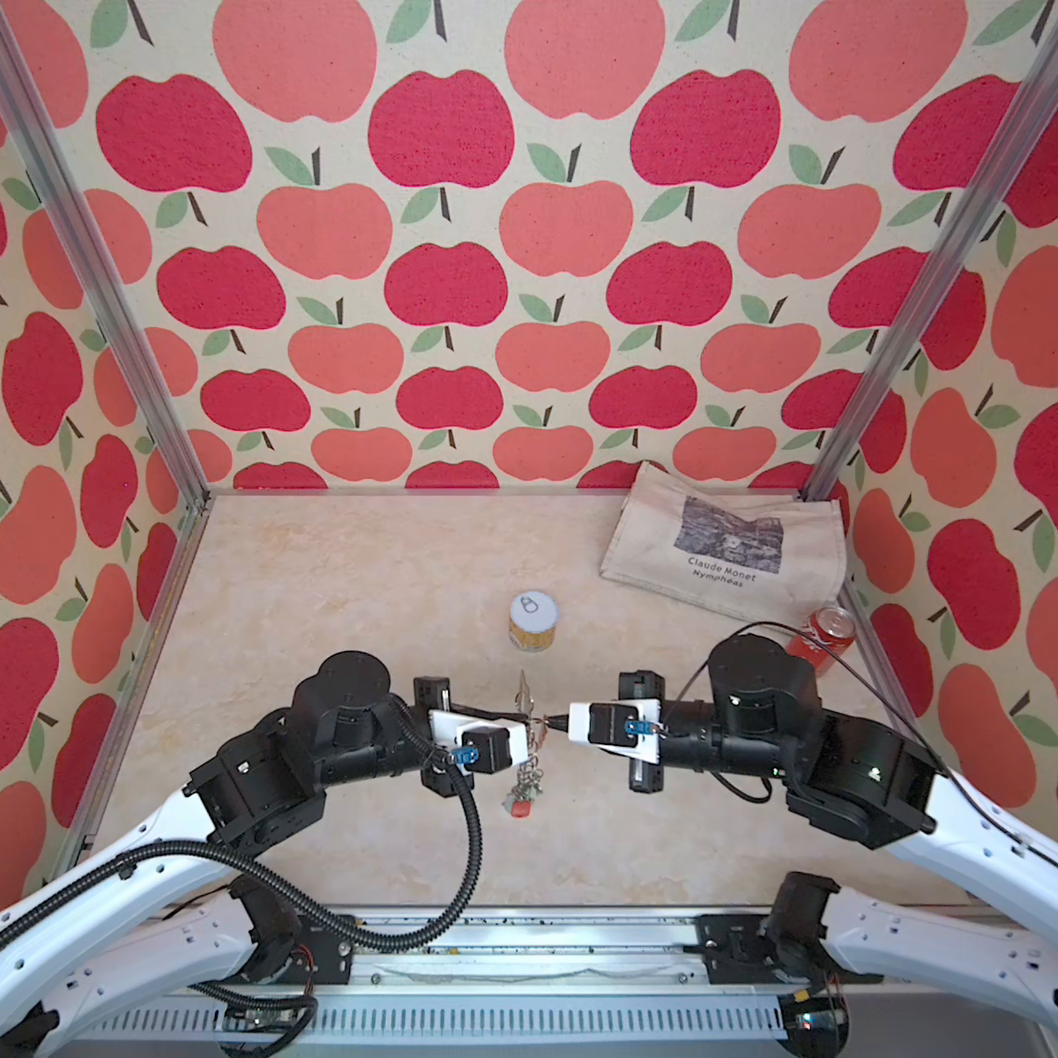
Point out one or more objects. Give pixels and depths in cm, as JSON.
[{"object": "beige canvas tote bag", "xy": [766, 561], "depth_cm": 102.1}, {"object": "base rail with electronics", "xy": [352, 982], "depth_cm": 74.9}, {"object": "small round tin can", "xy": [533, 617], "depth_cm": 99.4}]
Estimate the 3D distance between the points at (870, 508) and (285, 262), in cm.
103.6
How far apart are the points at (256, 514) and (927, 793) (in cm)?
108.2
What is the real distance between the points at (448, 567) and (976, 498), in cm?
77.2
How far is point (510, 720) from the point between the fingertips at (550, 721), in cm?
9.8
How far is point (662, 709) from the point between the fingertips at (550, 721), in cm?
11.3
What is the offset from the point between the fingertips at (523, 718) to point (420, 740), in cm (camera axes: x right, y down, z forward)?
-9.4, -0.1, -7.3
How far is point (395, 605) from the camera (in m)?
1.08
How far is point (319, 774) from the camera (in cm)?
50.8
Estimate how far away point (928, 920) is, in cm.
57.5
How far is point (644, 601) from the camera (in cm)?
108.0
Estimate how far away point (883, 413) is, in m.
1.08
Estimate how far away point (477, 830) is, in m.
0.47
